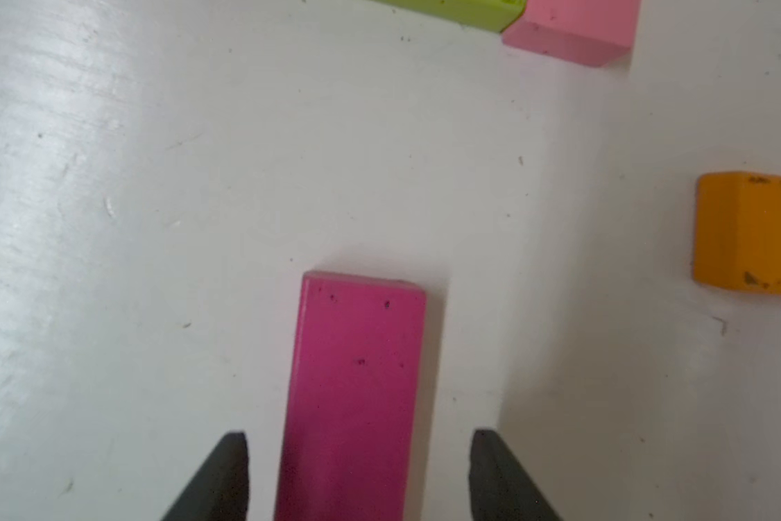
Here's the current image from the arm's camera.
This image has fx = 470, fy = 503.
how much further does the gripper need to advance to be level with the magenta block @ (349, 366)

About 16 millimeters.

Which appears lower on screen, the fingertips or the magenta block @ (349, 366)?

The fingertips are lower in the image.

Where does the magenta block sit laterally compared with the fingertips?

Left 1 millimeter.

